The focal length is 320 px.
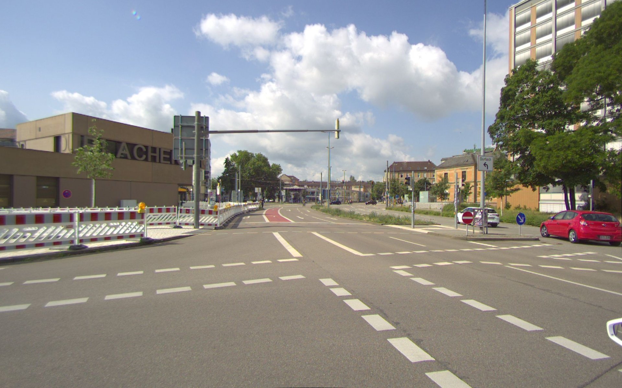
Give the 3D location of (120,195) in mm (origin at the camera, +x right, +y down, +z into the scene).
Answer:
(-16127, -82, 26729)

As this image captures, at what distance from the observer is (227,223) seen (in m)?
19.7

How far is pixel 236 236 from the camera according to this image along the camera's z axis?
1249 cm

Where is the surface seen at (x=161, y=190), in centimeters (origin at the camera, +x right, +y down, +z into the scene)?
(-1435, -50, 3017)

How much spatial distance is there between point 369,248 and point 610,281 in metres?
5.43

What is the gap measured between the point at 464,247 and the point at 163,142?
92.5 ft

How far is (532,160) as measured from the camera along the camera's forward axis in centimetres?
2969

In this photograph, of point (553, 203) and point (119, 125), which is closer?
point (119, 125)

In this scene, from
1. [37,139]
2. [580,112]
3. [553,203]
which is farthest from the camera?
[553,203]

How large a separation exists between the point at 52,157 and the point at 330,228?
20.6m

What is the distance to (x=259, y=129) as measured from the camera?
18.1 meters

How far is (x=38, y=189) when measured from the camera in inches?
870

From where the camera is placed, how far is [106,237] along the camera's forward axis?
403 inches

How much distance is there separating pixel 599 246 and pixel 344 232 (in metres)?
9.82

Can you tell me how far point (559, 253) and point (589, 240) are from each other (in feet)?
20.4

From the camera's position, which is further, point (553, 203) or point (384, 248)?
point (553, 203)

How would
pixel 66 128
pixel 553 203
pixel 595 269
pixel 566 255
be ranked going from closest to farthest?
pixel 595 269 < pixel 566 255 < pixel 66 128 < pixel 553 203

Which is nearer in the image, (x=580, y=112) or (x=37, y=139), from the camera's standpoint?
(x=37, y=139)

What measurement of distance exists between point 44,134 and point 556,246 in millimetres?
33795

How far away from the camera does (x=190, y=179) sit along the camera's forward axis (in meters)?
33.0

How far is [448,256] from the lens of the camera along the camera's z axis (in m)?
8.77

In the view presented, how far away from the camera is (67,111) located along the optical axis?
23401mm

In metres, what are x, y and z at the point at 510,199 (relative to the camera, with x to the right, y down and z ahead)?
(30.76, 0.39, 49.81)
